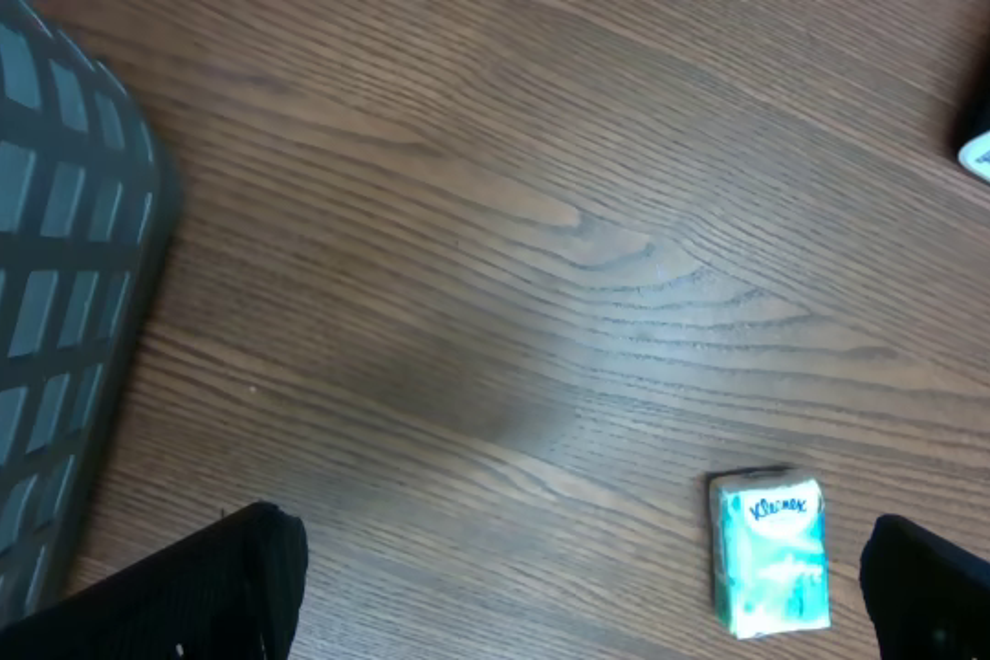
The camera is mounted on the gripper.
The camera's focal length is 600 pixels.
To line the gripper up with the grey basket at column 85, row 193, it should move 154 mm left and 30 mm up.
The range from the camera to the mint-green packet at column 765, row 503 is 285 mm.
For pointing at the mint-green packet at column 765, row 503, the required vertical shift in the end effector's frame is down.
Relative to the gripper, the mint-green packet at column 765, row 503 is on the right.
